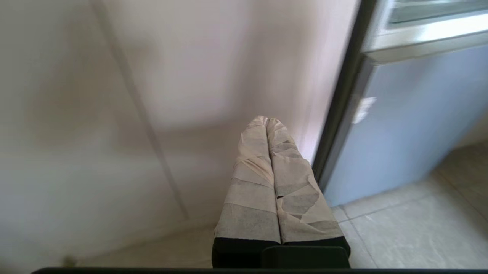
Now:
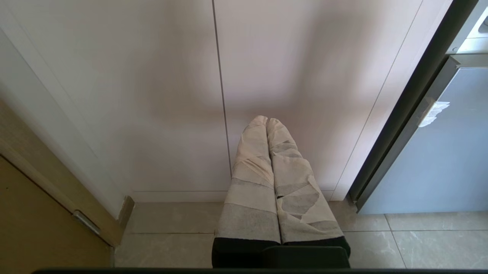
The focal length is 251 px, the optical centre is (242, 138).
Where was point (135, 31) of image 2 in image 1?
[14, 76]
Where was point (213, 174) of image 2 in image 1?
[161, 208]
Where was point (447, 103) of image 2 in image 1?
[374, 98]
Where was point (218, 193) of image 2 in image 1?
[172, 225]
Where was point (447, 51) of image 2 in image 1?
[361, 50]
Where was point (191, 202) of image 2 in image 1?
[144, 242]
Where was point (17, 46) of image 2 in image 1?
out of view
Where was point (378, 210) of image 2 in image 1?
[334, 202]
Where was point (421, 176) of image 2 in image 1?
[365, 164]
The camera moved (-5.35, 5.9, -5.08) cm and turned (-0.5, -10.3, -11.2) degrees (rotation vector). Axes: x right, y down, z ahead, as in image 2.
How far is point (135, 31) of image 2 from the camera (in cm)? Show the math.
Same point in image 1: (14, 76)
Lens distortion: small
With the camera's turn undone = (14, 76) rotated by (0.5, 10.3, 11.2) degrees = (99, 48)
Disparity in x = 99 − 135 = -36 px
Pixels from centre = 99 − 242 = -143 px
Depth = (focal length × move right − pixels from centre × move ahead) ÷ disparity = (251 × (-5.35) − (-143) × (-5.08)) ÷ (-36) = (-1342.85 − 726.44) ÷ (-36) = -2069.29 ÷ (-36) = 57.5 cm
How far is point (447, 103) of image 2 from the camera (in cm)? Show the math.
Same point in image 1: (374, 98)
Lens distortion: small
With the camera's turn undone = (374, 98) rotated by (0.5, 10.3, 11.2) degrees = (445, 125)
Disparity in y = 125 − 103 = 22 px
Pixels from centre = 125 − 138 = -13 px
Depth = (focal length × move down − pixels from centre × move ahead) ÷ disparity = (251 × 5.9 − (-13) × (-5.08)) ÷ 22 = (1480.9 − 66.04) ÷ 22 = 1414.86 ÷ 22 = 64.3 cm
